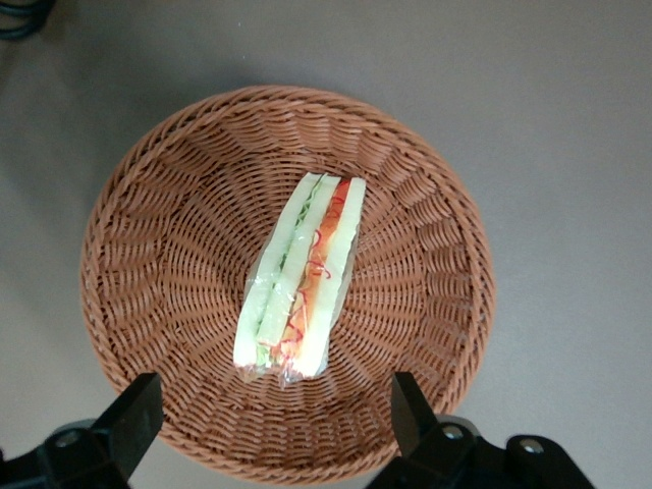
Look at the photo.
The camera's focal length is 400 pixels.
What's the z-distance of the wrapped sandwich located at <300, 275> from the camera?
234 mm.
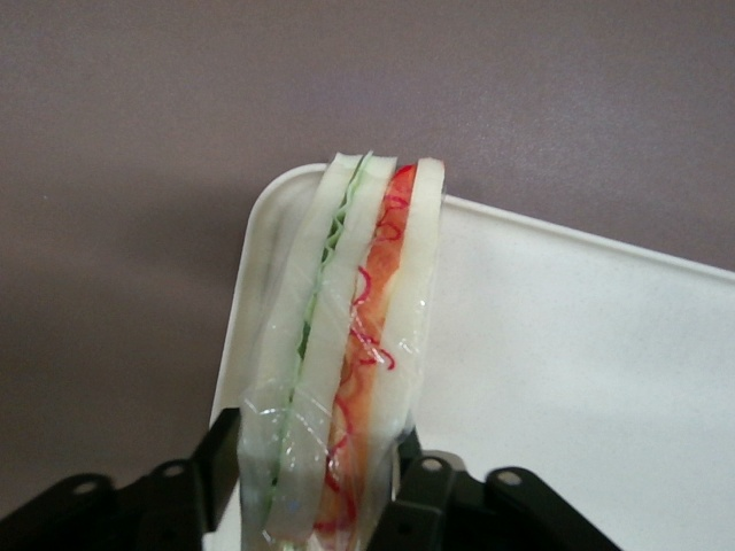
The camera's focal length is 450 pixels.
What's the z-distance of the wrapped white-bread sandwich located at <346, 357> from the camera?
134 mm.
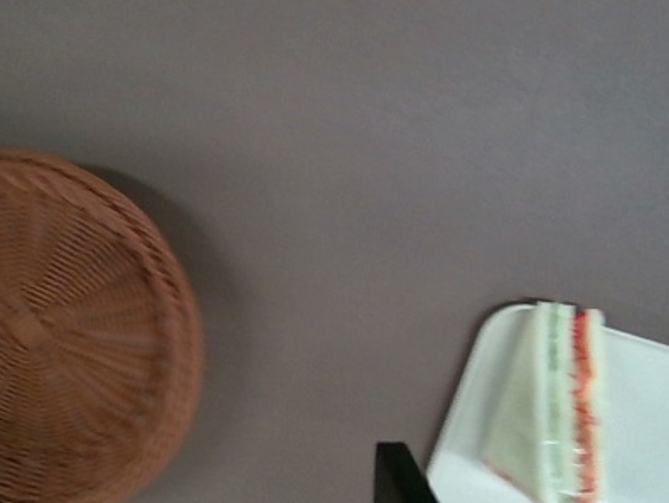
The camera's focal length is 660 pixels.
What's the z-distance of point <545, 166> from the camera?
502 mm.
